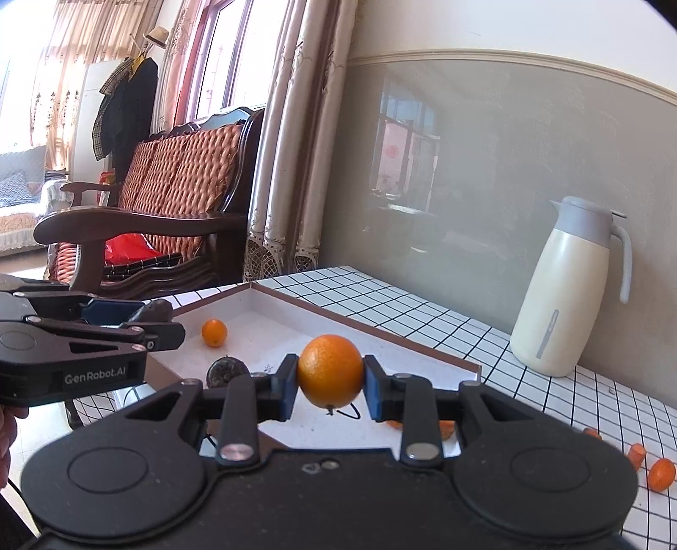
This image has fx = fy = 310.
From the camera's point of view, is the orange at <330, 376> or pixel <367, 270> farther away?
pixel <367, 270>
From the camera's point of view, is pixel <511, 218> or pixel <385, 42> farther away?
pixel <385, 42>
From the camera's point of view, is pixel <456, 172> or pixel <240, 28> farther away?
pixel <240, 28>
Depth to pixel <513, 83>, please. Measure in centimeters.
45.8
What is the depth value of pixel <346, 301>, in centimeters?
57.3
